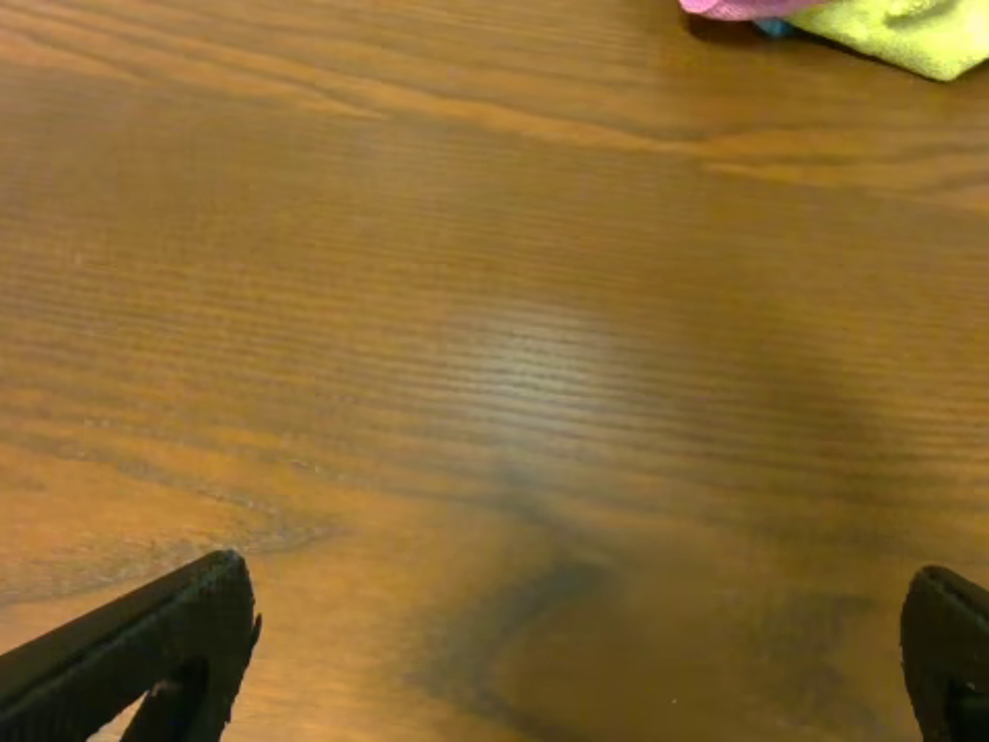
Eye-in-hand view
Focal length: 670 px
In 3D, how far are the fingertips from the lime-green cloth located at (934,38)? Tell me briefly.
The lime-green cloth located at (934,38) lies roughly 352 millimetres from the fingertips.
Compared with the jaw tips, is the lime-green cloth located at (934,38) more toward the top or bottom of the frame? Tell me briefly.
The lime-green cloth located at (934,38) is nearer the top of the frame than the jaw tips.
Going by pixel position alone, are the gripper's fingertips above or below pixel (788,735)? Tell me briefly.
In the image, the gripper's fingertips are above pixel (788,735).
